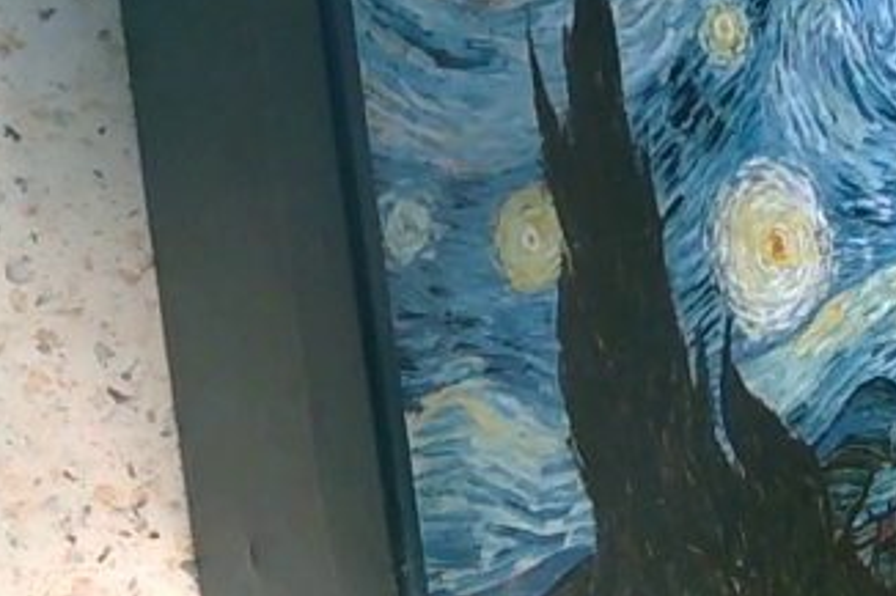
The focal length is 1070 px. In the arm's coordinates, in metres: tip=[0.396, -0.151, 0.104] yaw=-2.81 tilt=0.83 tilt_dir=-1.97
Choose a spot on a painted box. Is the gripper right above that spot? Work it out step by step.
Painted box: pixel (743, 190)
Going straight down, the gripper lands at: (358, 506)
Error right in the picture: about 0.052 m
Error up in the picture: about 0.035 m
Picture right, in the arm's axes = (cos(yaw), sin(yaw)) = (cos(-2.81), sin(-2.81)) = (-0.946, -0.326)
Picture up, in the arm's axes = (-sin(yaw), cos(yaw)) = (0.326, -0.946)
Move = error right * picture right + error up * picture up = 0.052 * (-0.946, -0.326) + 0.035 * (0.326, -0.946) = (-0.038, -0.050) m
Goal = tip + move = (0.396, -0.151) + (-0.038, -0.050) = (0.358, -0.201) m
Length of the move = sqrt((-0.038)^2 + (-0.050)^2) = 0.063 m
Lined up (within 0.02 m)? 0.063 >= 0.02, so no
